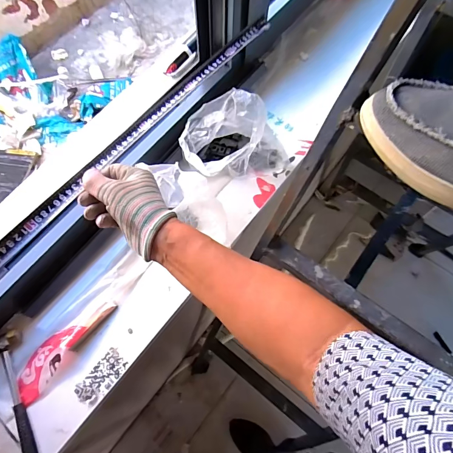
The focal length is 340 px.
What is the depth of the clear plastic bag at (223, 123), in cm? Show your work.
Edges: (179, 144), (282, 144)
Physical size: about 19.1 cm
Size in the image = 282 - 179 = 103 px
Distance from the camera = focal length * physical size / size in the image = 340 * 19.1 / 103 = 63.0 cm
